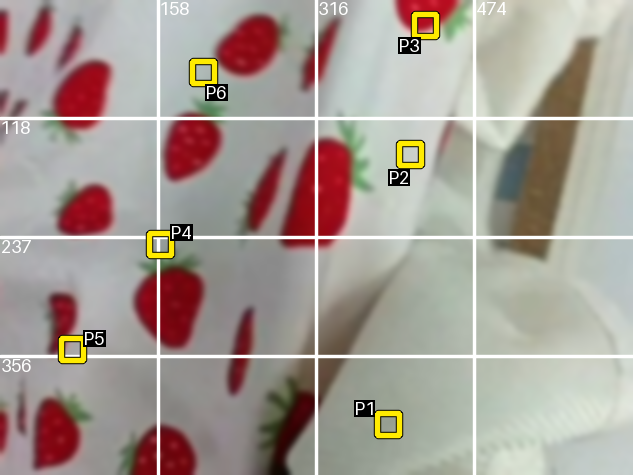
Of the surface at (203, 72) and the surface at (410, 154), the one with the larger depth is the surface at (203, 72).
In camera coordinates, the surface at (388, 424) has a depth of 3.5 in.
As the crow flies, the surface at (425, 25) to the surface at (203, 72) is 2.3 in.
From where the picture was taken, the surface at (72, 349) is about 6.2 in away.
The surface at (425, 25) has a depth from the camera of 4.7 in.
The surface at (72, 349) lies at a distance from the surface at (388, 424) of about 3.7 in.
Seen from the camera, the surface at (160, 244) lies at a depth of 6.0 in.
